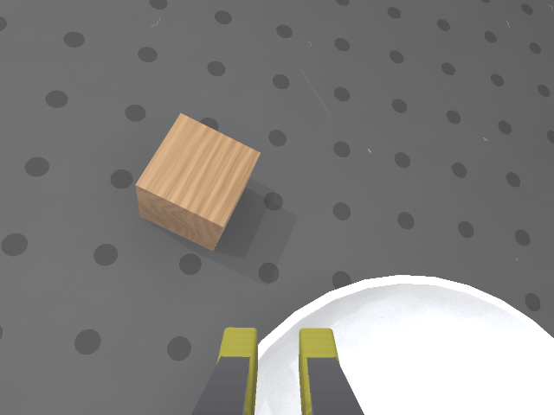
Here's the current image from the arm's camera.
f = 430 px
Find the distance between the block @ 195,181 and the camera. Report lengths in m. 0.176
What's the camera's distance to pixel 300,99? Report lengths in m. 0.250
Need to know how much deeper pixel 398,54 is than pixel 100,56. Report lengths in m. 0.053
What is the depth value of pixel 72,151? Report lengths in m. 0.207
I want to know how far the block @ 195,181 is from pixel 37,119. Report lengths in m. 0.094
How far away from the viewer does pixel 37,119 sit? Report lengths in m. 0.209
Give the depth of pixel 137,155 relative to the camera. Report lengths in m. 0.215
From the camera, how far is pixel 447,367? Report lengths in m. 0.193
